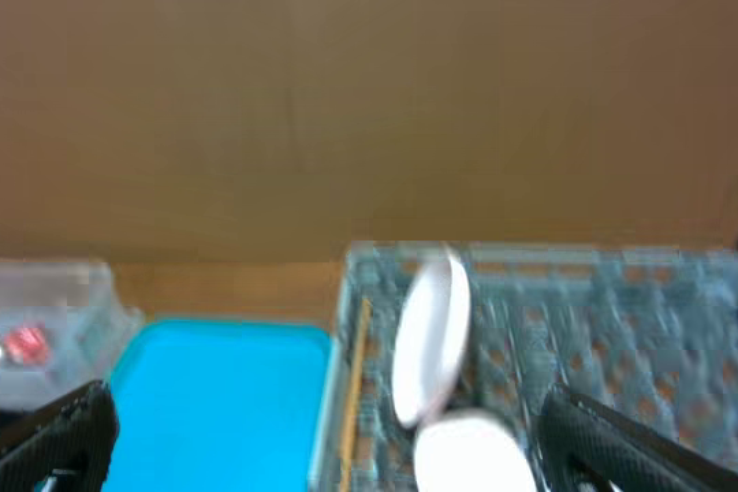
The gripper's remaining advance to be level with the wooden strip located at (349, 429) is 293mm.
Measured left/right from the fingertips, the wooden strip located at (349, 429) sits 24mm right.
